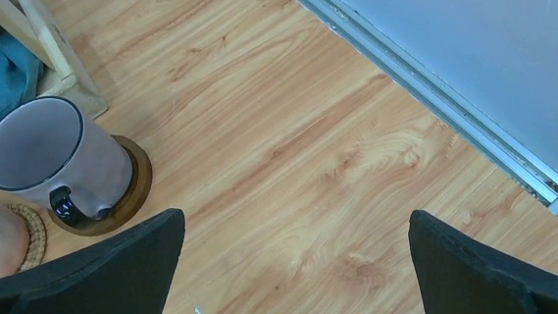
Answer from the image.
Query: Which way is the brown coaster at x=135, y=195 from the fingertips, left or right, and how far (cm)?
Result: Roughly 17 centimeters left.
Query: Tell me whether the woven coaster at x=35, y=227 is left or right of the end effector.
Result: I'd say left.
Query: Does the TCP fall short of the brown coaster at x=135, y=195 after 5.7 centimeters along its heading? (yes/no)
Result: yes
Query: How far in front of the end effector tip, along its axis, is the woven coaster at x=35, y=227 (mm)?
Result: About 123 millimeters.
